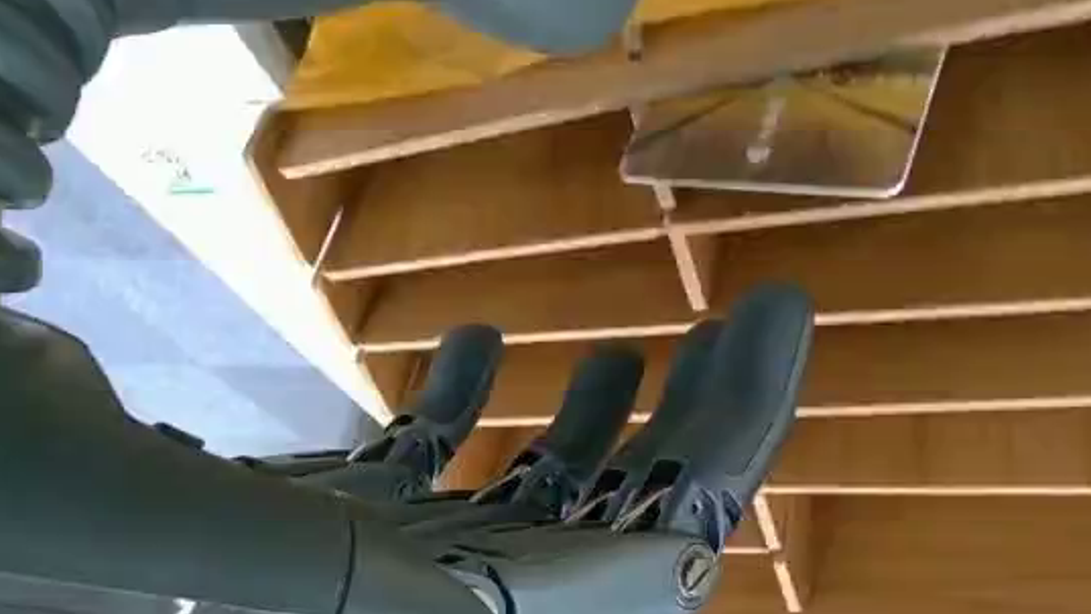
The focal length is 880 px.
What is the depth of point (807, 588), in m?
0.283
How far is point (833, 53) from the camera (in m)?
0.165
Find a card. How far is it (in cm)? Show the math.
Pixel: (789, 129)
Edge pixels: (634, 124), (919, 124)
Apparent span = 919 - 634 = 285 px
Real span ≈ 5.7 cm
Distance = focal length × real span / apparent span = 880 × 5.7 / 285 = 17.6 cm
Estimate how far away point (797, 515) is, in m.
0.277
